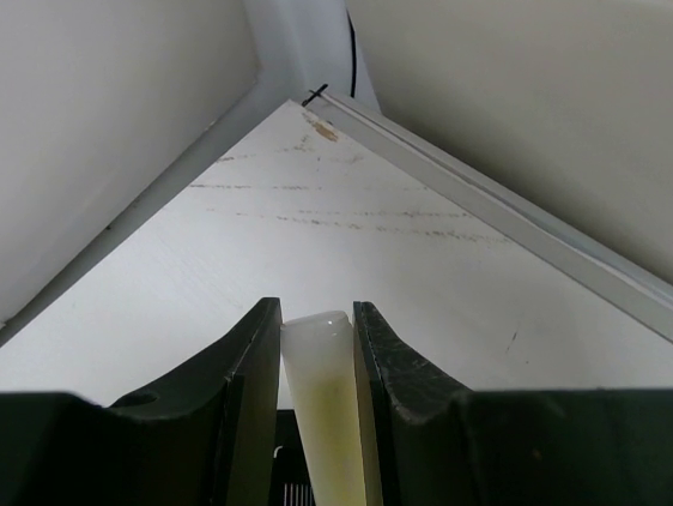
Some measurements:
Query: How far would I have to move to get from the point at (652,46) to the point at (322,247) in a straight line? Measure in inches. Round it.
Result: 10 inches
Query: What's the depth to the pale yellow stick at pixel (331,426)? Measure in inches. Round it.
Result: 6 inches
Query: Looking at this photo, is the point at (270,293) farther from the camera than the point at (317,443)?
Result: Yes
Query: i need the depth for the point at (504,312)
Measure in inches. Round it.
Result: 13 inches
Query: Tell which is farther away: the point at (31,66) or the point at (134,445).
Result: The point at (31,66)
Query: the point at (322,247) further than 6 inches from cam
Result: Yes
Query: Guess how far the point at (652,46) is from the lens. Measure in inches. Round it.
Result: 10 inches
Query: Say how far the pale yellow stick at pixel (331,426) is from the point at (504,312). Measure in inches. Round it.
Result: 9 inches
